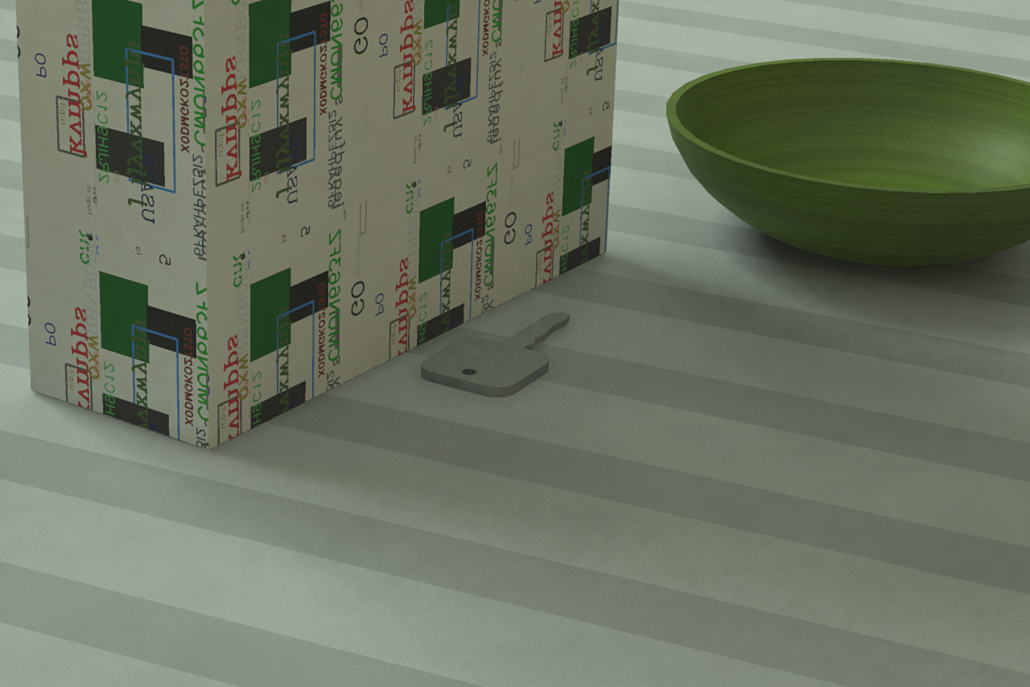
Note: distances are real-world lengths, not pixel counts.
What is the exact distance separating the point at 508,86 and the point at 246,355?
0.391 ft

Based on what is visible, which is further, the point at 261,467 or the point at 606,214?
the point at 606,214

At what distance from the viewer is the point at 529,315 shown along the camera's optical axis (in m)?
0.721

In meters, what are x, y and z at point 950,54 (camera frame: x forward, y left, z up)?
(0.988, -0.166, 0.110)

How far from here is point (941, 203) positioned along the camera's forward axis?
0.722m

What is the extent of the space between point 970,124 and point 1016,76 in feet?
0.453

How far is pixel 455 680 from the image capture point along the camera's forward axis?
53.1 cm

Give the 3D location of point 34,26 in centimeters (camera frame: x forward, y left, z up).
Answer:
(62.1, 11.5, 7.6)

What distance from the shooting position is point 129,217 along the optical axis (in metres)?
0.622

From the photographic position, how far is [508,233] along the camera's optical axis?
0.721m

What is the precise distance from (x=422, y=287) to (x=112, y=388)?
9.3 centimetres

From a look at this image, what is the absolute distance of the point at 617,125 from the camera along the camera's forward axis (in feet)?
2.918

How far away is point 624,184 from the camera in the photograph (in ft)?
2.724

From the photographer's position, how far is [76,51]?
61.5cm

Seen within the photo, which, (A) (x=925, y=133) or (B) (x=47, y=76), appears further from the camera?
(A) (x=925, y=133)

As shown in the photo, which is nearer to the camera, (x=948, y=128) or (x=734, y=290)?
(x=734, y=290)

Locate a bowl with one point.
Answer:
(863, 146)

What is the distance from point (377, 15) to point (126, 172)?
3.00 inches
